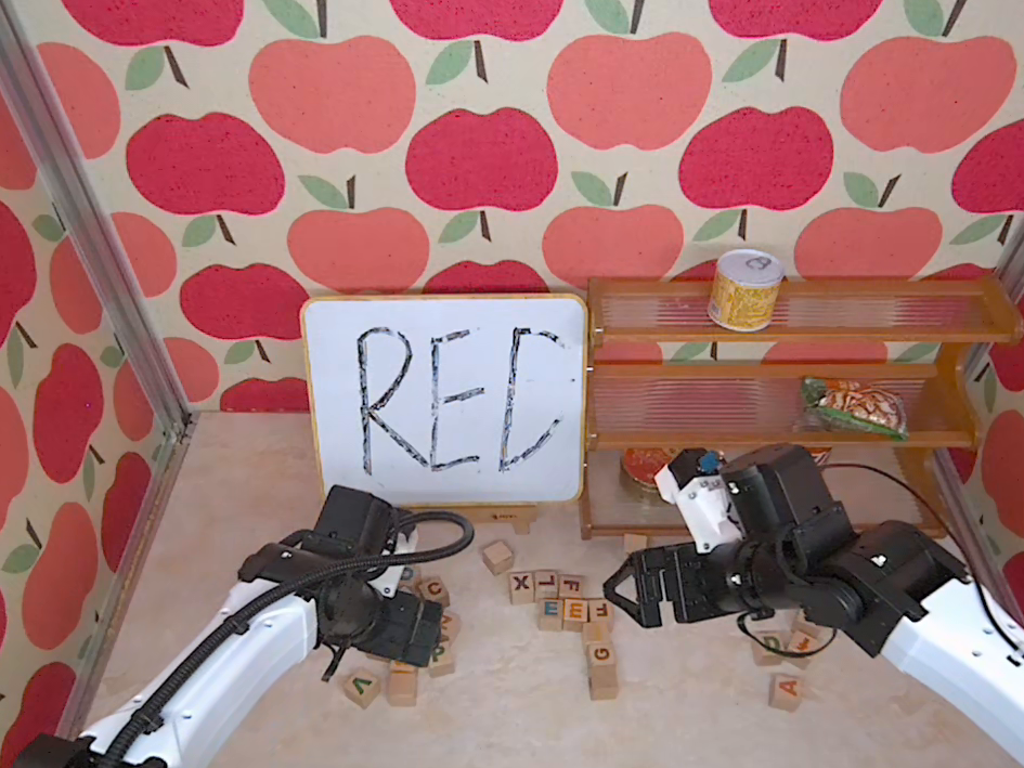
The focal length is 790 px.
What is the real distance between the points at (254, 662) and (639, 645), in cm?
56.2
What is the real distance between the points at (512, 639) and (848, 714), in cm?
40.7
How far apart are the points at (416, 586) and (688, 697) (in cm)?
35.8
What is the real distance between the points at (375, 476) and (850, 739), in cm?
65.4
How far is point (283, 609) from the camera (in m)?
0.573
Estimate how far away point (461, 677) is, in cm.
95.6
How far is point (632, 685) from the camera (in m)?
0.945
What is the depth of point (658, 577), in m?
0.669
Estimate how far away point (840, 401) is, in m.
0.956
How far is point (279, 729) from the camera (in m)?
0.913
